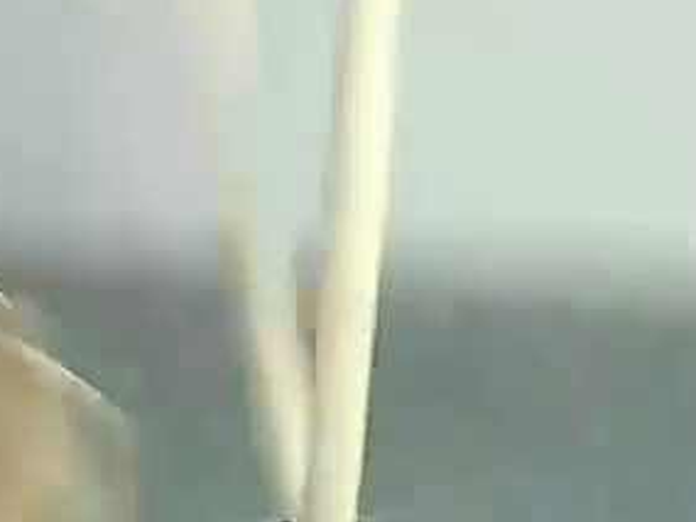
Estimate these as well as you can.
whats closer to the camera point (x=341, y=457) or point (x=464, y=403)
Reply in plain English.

The nearer one is point (x=341, y=457).

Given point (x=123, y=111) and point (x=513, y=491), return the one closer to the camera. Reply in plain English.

Pretty sure it's point (x=513, y=491).

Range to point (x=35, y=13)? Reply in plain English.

Looks like 42.3cm.

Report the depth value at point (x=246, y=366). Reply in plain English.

Around 42.2cm.

